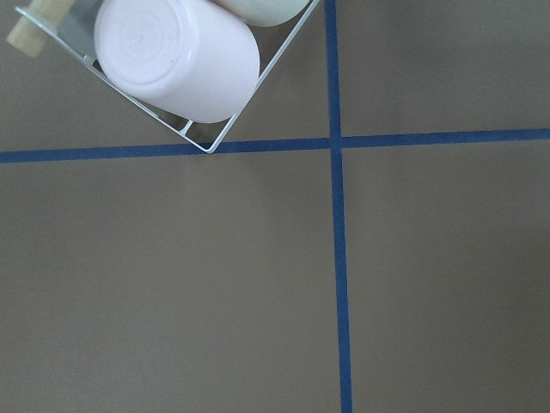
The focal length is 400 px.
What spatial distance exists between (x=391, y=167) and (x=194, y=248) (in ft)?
0.615

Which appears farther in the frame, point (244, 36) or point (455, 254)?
point (455, 254)

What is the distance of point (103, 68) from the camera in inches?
8.01

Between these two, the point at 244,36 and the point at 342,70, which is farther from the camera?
the point at 342,70

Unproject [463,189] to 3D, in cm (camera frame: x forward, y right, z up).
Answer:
(35.1, 16.5, 1.7)

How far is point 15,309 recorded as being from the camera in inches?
13.98

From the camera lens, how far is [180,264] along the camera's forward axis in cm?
35.4

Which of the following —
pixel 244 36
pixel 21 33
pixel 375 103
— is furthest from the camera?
pixel 375 103

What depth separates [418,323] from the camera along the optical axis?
1.158 ft

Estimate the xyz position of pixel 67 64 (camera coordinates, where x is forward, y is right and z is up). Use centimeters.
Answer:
(35.3, -18.4, 12.7)

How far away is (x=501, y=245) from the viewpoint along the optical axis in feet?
1.153

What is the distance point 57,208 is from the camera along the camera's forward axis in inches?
13.94

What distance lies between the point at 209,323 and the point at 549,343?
0.302 m

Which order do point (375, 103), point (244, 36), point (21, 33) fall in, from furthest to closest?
point (375, 103) → point (244, 36) → point (21, 33)

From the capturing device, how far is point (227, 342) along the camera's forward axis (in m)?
0.354

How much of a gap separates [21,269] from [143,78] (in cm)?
25.4

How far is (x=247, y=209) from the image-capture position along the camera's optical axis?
353 mm

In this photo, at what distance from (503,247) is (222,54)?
291mm

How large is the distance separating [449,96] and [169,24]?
0.259m

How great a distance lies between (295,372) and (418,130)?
23.9 cm

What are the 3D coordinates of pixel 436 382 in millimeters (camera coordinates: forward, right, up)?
(353, 143, -154)

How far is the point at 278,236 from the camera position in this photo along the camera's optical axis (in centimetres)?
35.3
